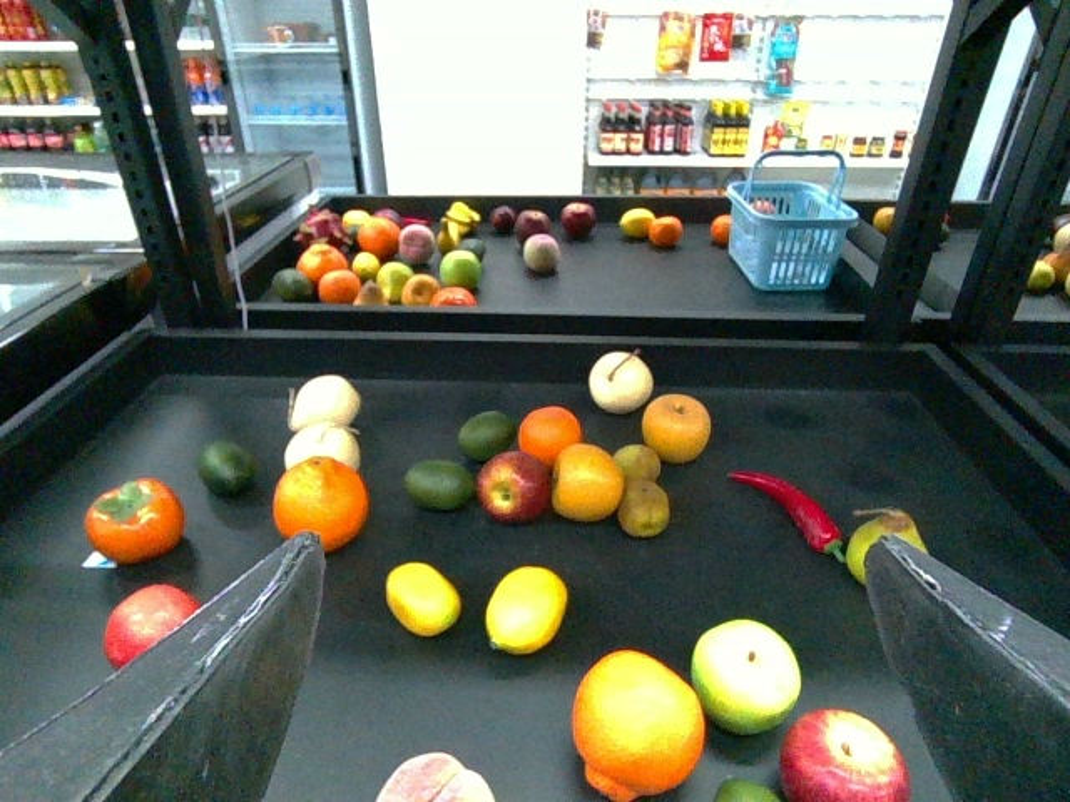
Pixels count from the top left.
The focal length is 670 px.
**Planning a pinch grasp on the rounder lemon @ (422, 595): how wide is it? Give it in cm.**
7.7 cm

**Is the breadth of the pointed lemon @ (527, 610) smaller than 3 cm? (yes/no)**
no

**Can you tell me which is farther away, the black shelf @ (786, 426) or the red chilli?**
the black shelf

